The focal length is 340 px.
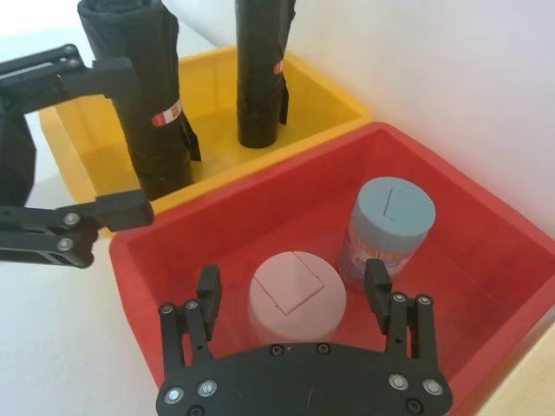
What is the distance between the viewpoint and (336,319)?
0.16 m

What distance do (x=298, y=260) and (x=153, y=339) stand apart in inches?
3.20

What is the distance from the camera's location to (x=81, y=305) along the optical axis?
0.783 feet

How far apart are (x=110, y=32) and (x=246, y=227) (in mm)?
149

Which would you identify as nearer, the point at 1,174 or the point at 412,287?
the point at 1,174

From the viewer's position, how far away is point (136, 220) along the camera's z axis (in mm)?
134

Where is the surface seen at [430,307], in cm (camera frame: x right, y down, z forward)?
(6.6, 4.3, 14.7)

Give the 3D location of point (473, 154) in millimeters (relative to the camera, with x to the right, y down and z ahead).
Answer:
(161, -44, 281)

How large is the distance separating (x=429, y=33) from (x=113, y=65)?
0.758 ft

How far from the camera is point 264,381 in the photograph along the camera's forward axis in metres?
0.11

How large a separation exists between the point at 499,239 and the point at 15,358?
330mm

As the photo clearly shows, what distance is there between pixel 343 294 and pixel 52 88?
0.17 meters

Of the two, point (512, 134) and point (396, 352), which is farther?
point (512, 134)

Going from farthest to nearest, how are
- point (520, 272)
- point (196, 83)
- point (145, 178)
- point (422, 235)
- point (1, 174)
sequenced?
1. point (196, 83)
2. point (145, 178)
3. point (520, 272)
4. point (422, 235)
5. point (1, 174)

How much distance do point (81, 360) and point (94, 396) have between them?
25 mm

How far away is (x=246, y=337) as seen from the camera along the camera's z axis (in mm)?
232

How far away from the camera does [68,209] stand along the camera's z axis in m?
0.12

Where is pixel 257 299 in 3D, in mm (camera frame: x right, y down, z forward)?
(-10, 44, 162)

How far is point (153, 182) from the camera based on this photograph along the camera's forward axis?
0.918 ft

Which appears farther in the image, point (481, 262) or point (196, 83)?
point (196, 83)

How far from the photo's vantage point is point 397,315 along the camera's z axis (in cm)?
14.1

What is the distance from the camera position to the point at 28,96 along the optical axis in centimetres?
15.3

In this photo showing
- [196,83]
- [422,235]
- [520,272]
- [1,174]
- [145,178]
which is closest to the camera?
[1,174]
